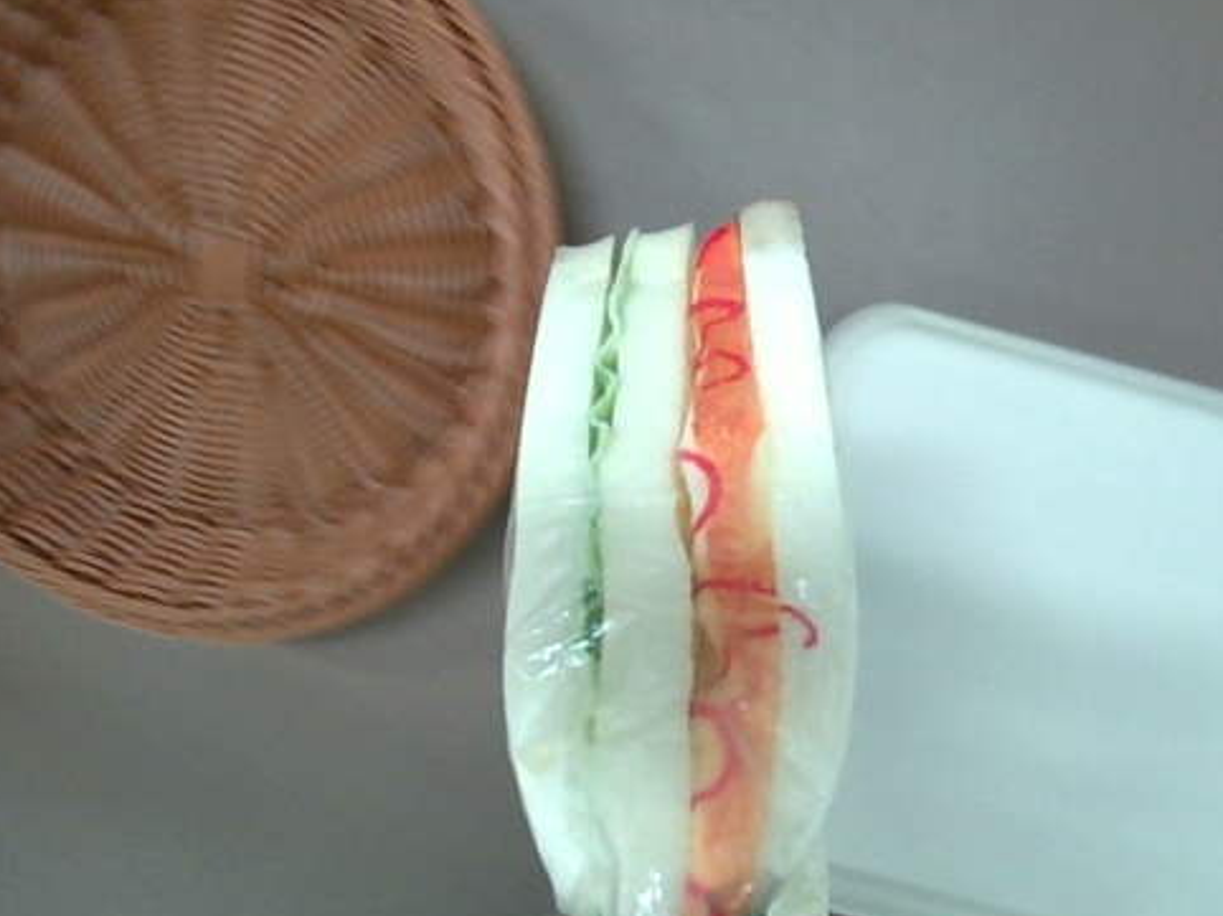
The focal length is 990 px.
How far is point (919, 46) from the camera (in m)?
0.38
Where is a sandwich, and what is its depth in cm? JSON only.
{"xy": [676, 625], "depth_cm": 13.3}
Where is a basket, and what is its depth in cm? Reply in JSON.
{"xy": [196, 272], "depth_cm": 40.2}
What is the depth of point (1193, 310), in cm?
39.3
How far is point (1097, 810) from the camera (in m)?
0.44
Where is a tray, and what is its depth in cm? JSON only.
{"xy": [1183, 701], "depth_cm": 42.7}
